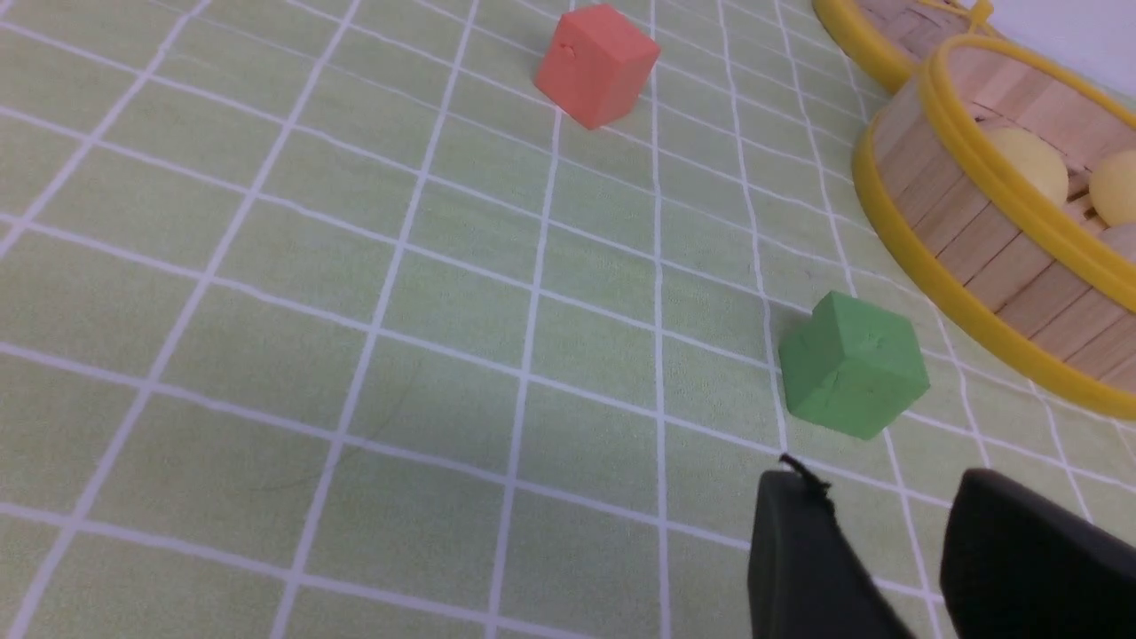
Operator: What's the camera depth reading for the green cube near (851, 366)? Tell me briefly.
Robot: I'd estimate 27.4 centimetres.
Operator: Any idea how wide the green cube near (851, 366) is? Tell me briefly.
Robot: Best guess: 5.4 centimetres.
